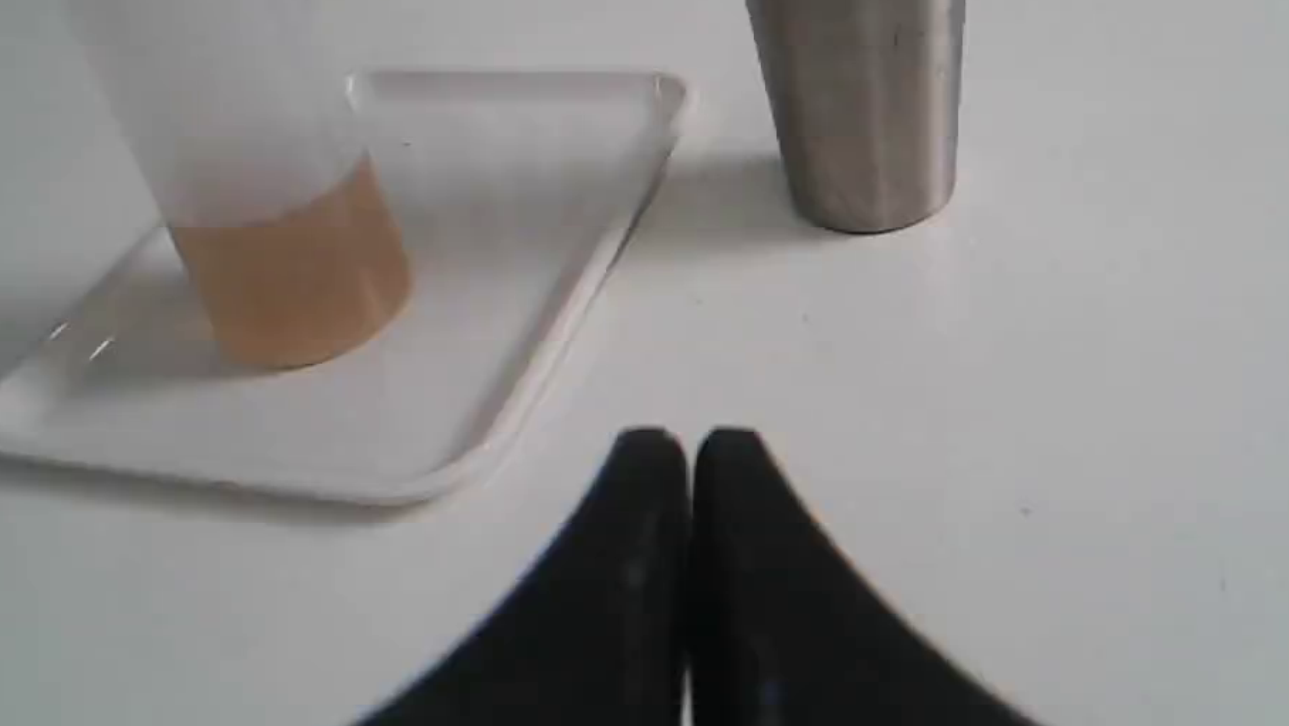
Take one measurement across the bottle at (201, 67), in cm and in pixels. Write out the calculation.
True size ≈ 6.8 cm
Edge pixels: (111, 110), (309, 18)
Size in the image = sqrt((309 - 111)^2 + (110 - 18)^2) = 218 px
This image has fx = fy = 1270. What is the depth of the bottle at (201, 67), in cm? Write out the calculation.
Depth = focal length * true size / size in the image = 1270 * 6.8 / 218 = 39.6 cm
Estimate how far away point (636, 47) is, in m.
0.636
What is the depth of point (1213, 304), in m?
0.417
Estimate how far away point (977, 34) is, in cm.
59.8
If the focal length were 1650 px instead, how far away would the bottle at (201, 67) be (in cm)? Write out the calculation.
Depth = focal length * true size / size in the image = 1650 * 6.8 / 218 = 51.5 cm
